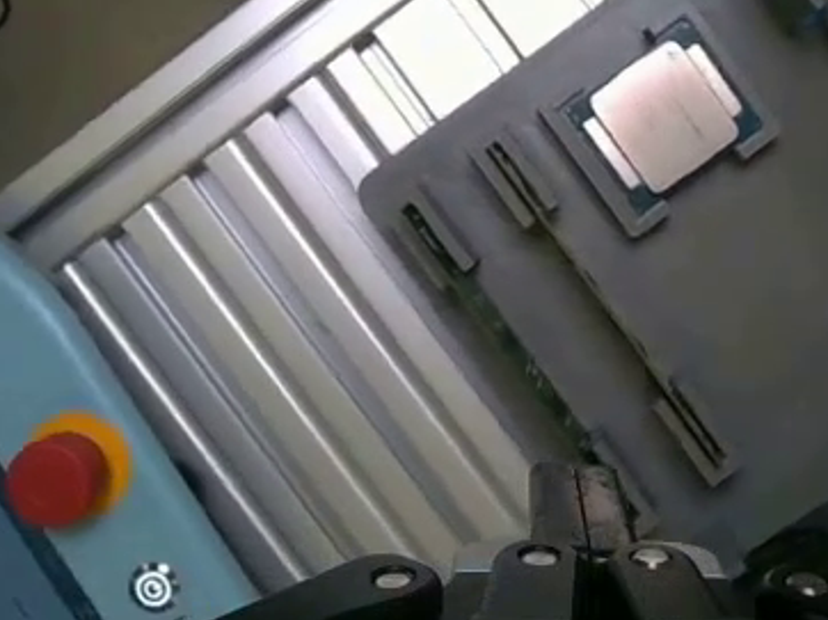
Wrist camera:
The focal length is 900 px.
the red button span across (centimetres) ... 3.1
